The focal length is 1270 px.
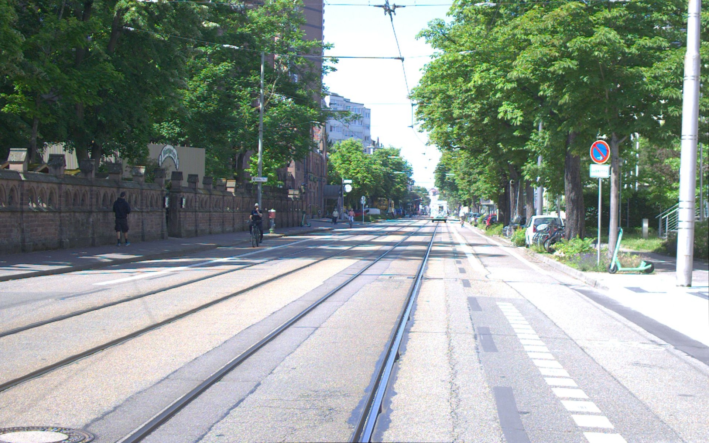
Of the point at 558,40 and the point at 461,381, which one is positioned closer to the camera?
the point at 461,381

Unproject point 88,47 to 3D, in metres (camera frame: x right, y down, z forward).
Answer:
(-10.68, -6.83, 51.18)

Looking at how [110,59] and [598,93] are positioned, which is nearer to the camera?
[598,93]

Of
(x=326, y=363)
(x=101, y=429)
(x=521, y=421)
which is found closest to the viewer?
(x=101, y=429)

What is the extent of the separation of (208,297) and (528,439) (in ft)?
39.2

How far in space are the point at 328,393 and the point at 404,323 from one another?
618 centimetres

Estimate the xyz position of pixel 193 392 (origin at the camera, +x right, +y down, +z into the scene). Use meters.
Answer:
(-1.26, 1.38, 10.03)

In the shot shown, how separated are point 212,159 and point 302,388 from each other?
59.9 meters

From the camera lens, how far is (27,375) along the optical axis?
427 inches

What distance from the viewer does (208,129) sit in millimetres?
71328

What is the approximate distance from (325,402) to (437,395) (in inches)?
38.3

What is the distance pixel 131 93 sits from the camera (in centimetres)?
5030

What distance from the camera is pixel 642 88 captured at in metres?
32.6

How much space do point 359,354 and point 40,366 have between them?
123 inches

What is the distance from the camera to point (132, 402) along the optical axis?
30.8 ft

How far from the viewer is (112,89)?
51.4 metres

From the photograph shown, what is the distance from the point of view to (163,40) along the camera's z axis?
165ft

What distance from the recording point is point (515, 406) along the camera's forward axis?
958 centimetres

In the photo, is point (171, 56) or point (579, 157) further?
point (171, 56)

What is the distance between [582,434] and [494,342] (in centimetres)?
544

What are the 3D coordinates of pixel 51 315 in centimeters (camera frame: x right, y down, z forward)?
(-386, 126, 1621)

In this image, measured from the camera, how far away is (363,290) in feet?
72.0

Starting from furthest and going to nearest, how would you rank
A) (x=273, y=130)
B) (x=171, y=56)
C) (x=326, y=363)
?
(x=273, y=130) > (x=171, y=56) > (x=326, y=363)
